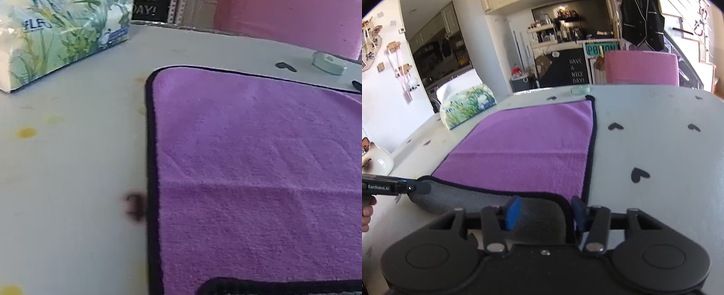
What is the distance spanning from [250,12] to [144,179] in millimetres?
1498

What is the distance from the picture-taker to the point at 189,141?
0.899 feet

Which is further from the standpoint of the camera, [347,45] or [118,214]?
[347,45]

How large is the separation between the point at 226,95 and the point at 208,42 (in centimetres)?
15.6

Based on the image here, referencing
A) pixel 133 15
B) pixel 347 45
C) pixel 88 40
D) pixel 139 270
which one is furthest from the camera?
pixel 133 15

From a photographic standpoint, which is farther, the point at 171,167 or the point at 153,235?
the point at 171,167

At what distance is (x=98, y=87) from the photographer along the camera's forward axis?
13.12 inches

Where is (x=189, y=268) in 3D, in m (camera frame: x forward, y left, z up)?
(0.183, -0.004, -0.061)

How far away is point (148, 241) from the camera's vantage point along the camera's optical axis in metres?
0.195

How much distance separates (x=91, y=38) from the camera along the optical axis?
0.362 meters

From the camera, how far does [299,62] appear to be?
479mm

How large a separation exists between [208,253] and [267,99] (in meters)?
0.201

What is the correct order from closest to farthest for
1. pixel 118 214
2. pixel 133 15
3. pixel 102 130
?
1. pixel 118 214
2. pixel 102 130
3. pixel 133 15

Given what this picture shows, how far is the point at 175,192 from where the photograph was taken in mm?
228

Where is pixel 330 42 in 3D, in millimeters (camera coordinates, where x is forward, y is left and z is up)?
(1686, -703, 538)

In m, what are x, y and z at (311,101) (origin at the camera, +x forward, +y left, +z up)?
(0.373, -0.134, 0.051)

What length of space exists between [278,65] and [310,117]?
0.432 ft

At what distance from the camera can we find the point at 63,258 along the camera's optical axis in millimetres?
181

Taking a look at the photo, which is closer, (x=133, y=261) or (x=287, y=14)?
(x=133, y=261)

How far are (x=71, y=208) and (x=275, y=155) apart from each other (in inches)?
6.04

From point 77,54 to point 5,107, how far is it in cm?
9.8

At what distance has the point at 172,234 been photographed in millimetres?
201

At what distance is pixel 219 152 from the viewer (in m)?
0.268
